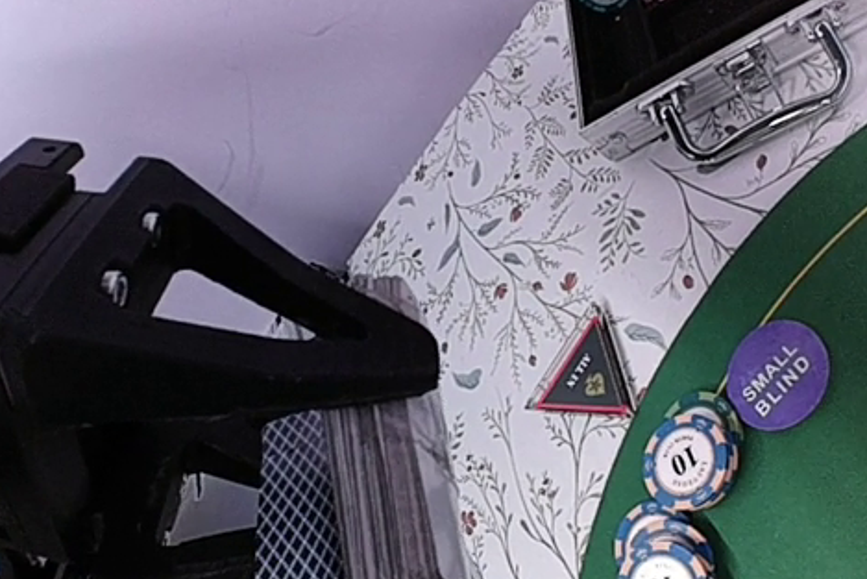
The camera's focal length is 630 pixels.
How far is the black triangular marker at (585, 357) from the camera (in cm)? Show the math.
Actual span ≈ 4.9 cm
Opposite edges: (582, 413), (588, 321)
Apparent span = sqrt((588 - 582)^2 + (413 - 321)^2) = 92 px
Distance = focal length * actual span / apparent span = 630 * 4.9 / 92 = 33.6 cm
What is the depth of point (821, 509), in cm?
20.3
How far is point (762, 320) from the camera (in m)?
0.253
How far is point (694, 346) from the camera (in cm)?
27.5
